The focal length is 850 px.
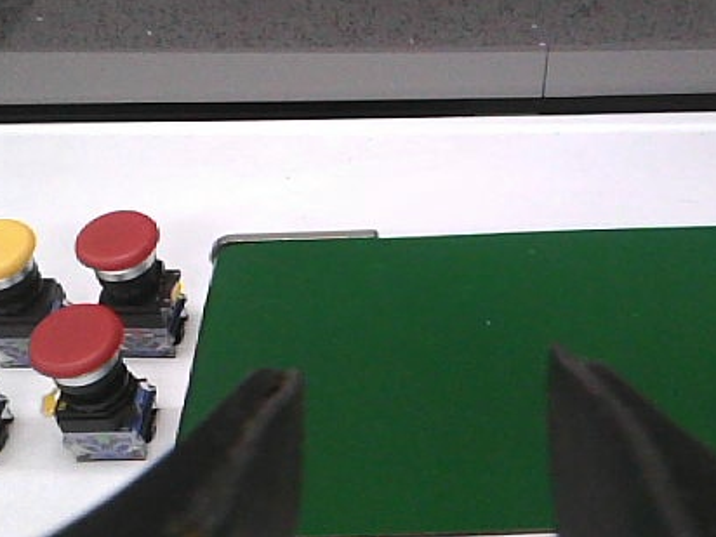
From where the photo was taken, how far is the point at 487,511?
305 mm

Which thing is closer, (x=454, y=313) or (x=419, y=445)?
(x=419, y=445)

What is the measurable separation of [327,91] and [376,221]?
12.0cm

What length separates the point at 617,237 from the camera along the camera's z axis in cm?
39.2

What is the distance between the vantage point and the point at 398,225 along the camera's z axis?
50.8cm

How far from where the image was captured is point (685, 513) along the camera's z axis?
0.077m

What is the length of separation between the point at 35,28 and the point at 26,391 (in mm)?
240

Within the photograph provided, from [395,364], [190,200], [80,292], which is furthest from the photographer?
[190,200]

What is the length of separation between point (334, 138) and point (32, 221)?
192 mm

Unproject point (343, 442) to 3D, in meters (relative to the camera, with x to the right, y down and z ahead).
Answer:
(-0.005, 0.066, 0.330)

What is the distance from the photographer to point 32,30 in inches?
21.74

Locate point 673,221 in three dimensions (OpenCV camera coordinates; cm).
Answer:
(18.7, -2.8, 49.3)

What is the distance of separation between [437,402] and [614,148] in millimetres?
278

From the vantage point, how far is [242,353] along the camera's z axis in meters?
0.365

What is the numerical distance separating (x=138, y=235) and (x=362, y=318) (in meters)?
0.118

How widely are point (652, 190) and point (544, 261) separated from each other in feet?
0.545

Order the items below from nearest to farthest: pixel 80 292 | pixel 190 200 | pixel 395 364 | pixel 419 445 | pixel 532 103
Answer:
pixel 419 445 → pixel 395 364 → pixel 80 292 → pixel 190 200 → pixel 532 103

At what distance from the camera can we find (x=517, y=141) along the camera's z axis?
0.554 m

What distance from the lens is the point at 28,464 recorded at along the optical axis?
0.417m

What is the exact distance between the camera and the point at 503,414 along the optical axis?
1.089 feet

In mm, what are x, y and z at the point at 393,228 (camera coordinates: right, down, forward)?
(21, -24, 506)

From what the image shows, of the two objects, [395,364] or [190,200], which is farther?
[190,200]

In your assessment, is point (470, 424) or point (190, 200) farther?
point (190, 200)
